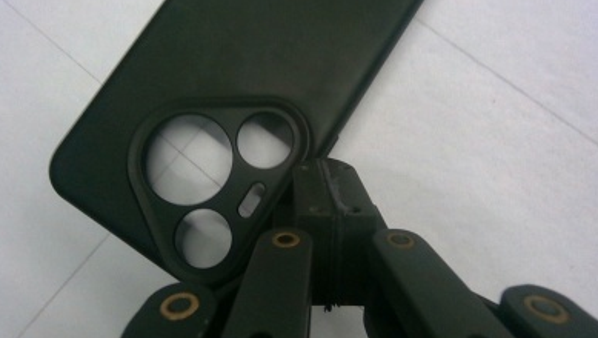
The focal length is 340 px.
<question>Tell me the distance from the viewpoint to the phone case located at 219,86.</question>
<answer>That's 0.111m.</answer>
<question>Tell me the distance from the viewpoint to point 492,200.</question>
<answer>That's 0.113m.</answer>
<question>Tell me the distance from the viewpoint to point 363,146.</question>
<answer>That's 0.117m.</answer>
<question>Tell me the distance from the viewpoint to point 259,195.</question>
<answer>That's 0.107m.</answer>
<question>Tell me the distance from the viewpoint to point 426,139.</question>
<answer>That's 0.117m.</answer>
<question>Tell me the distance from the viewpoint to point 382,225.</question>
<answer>That's 0.078m.</answer>
